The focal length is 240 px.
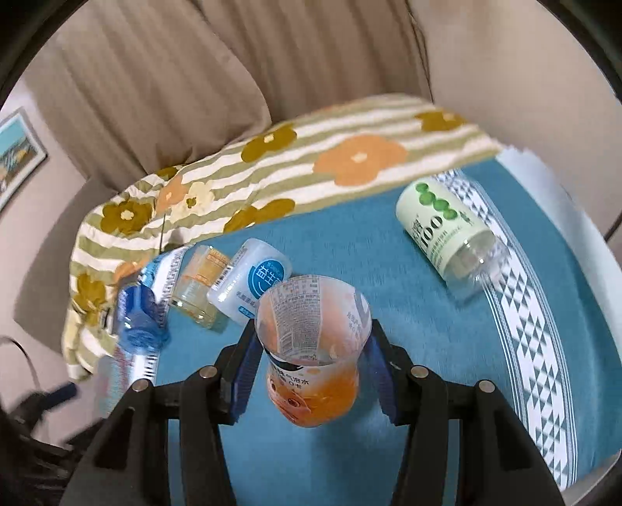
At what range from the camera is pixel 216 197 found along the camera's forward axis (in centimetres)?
82.6

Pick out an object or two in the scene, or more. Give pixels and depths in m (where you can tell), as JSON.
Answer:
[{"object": "teal cloth", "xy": [389, 273], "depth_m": 0.223}, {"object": "orange cup", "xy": [311, 350]}]

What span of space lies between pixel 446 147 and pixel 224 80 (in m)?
1.03

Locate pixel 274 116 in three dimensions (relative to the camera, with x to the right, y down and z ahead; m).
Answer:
(-0.198, -0.810, 1.108)

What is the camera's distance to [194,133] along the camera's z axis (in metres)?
1.09

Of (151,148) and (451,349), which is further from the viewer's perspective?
(151,148)

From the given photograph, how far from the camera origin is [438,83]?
2.654ft

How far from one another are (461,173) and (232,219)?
24.45 inches

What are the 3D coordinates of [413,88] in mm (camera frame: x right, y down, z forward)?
(572, -987, 972)

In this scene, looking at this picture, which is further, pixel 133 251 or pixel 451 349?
pixel 133 251

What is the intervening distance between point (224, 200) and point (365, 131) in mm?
562

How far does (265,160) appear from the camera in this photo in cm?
82.4

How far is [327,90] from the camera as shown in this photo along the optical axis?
1.02 m

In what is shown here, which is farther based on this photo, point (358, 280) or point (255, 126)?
point (255, 126)

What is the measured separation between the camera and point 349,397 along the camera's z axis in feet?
0.37

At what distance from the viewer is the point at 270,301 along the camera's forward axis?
11.6cm

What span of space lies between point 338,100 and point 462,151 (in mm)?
846

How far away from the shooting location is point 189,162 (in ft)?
4.19
